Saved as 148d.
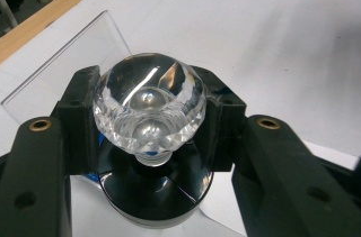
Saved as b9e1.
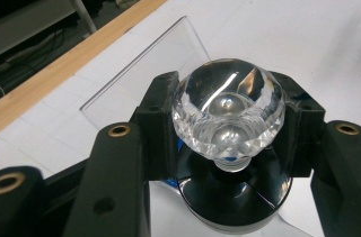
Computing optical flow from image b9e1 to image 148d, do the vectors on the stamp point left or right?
Left
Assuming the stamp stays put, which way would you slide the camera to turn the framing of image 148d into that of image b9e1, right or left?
Left
